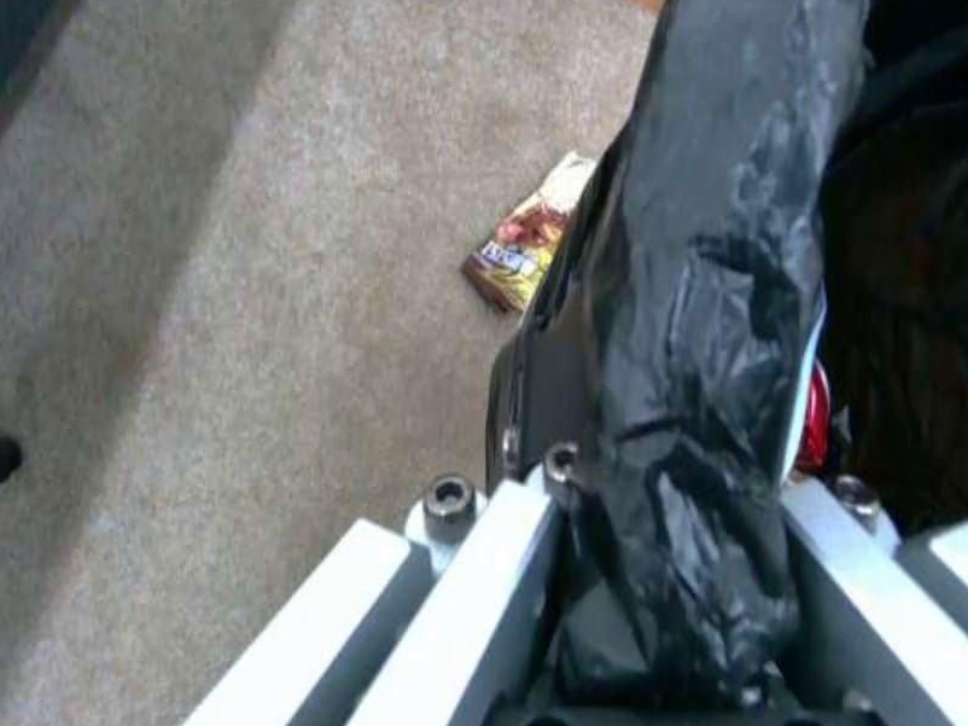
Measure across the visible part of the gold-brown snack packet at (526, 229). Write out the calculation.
Physical span: about 16.6 cm
Edge pixels: (487, 300), (568, 154)
Apparent span = sqrt((568 - 487)^2 + (300 - 154)^2) = 167 px
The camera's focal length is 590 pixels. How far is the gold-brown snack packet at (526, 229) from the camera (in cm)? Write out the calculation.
Distance from the camera = focal length * physical span / apparent span = 590 * 16.6 / 167 = 58.6 cm
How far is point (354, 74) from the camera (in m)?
0.61
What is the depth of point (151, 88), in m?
0.54
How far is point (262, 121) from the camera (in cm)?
56.2
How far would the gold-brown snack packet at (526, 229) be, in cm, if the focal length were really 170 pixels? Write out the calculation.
Distance from the camera = focal length * physical span / apparent span = 170 * 16.6 / 167 = 16.9 cm
